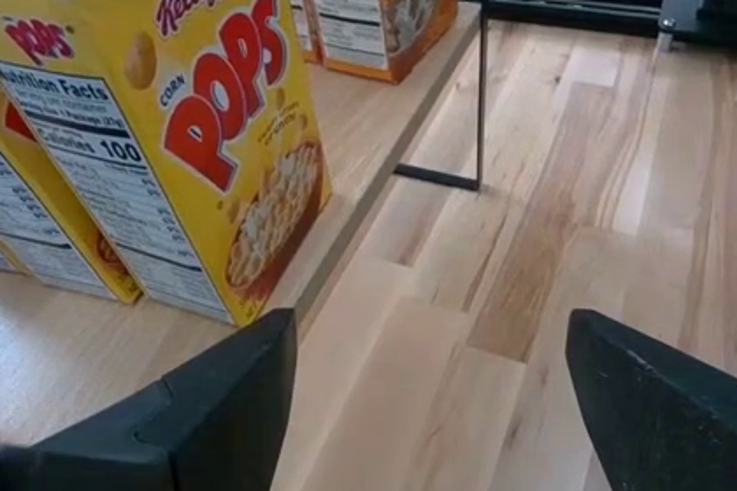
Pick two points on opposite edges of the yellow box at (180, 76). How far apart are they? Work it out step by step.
Physical span ≈ 8.0 cm
Opposite edges: (57, 162), (288, 2)
Apparent span = √((288 − 57)² + (162 − 2)²) = 281 px
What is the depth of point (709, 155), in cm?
43.1
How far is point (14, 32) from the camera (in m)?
0.118
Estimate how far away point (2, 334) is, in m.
0.203
